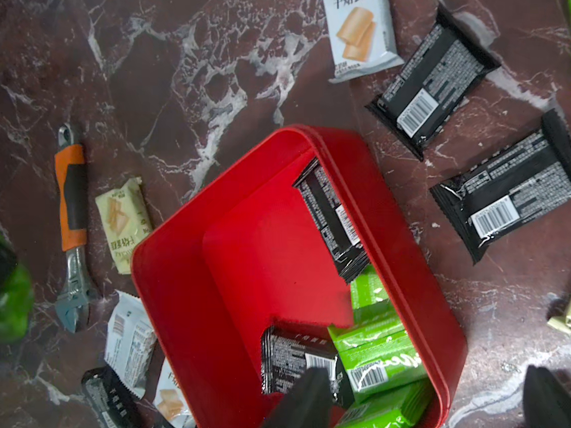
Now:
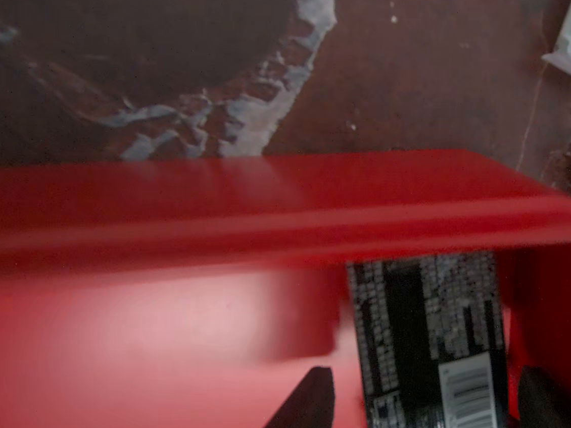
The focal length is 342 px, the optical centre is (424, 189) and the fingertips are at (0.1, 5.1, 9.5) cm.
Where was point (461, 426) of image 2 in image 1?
[350, 231]
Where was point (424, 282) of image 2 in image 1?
[316, 176]
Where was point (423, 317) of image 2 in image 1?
[322, 191]
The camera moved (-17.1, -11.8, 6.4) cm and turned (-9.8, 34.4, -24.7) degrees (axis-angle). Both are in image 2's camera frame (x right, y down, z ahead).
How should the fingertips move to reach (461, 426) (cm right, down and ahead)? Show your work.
Same point in image 1: (350, 231)
Lens distortion: small
Without the rotation = (350, 231) rotated by (9.8, -34.4, 24.7) degrees = (67, 69)
Shift in x = 67 - 461 = -394 px
Pixels from centre = 67 - 424 = -357 px
Depth = (focal length × move right - pixels from centre × move ahead) / shift = (342 × (-17.1) - (-357) × 6.4) / (-394) = (-5848.2 - (-2284.8)) / (-394) = -3563.4 / (-394) = 9.0 cm
Right of the camera ≈ 1.0 cm
Down from the camera ≈ 5.9 cm
Offset = (right, down, depth) - fingertips = (1.0, 5.9, 9.0) - (0.1, 5.1, 9.5) = (0.9, 0.8, -0.5) cm
Between the fingers? yes
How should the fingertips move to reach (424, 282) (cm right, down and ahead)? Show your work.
Same point in image 1: (316, 176)
Lens distortion: small
Without the rotation = (316, 176) rotated by (9.8, -34.4, 24.7) degrees = (30, -39)
Shift in x = 30 - 424 = -394 px
Pixels from centre = 30 - 424 = -394 px
Depth = (focal length × move right - pixels from centre × move ahead) / shift = (342 × (-17.1) - (-394) × 6.4) / (-394) = (-5848.2 - (-2521.6)) / (-394) = -3326.6 / (-394) = 8.4 cm
Right of the camera ≈ 0.0 cm
Down from the camera ≈ 2.1 cm
Offset = (right, down, depth) - fingertips = (0.0, 2.1, 8.4) - (0.1, 5.1, 9.5) = (-0.1, -3.0, -1.1) cm
Between the fingers? no
